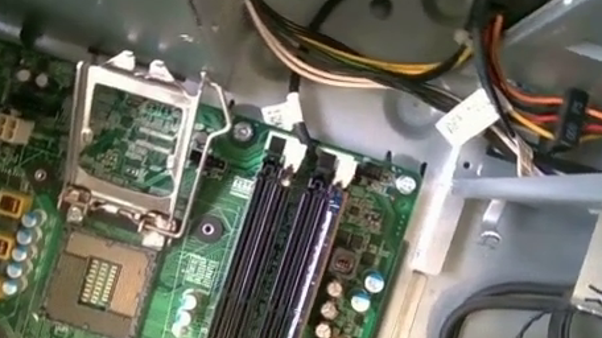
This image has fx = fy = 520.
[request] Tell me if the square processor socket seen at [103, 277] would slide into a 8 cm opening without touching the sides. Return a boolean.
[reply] True
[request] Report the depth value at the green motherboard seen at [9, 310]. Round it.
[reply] 22 cm
